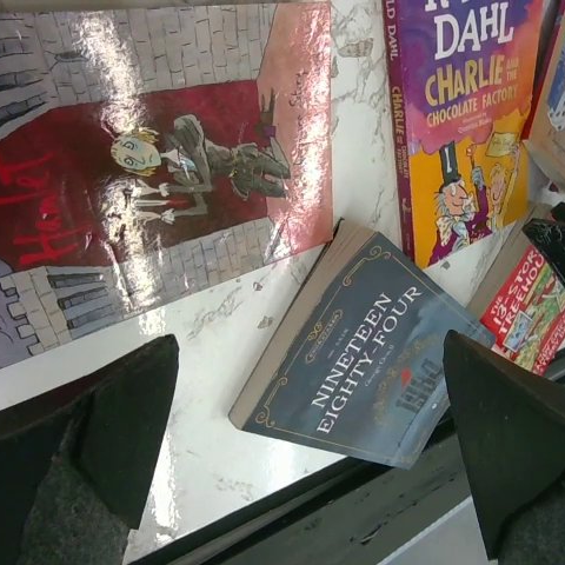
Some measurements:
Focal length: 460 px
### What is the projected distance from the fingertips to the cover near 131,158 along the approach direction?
8.5 centimetres

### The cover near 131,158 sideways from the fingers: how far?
7.6 centimetres to the left

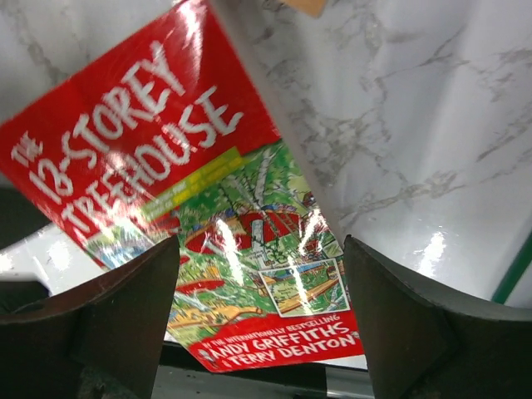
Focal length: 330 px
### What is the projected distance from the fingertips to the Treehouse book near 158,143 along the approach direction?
1.9 centimetres

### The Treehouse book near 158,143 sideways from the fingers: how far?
3.9 centimetres to the left

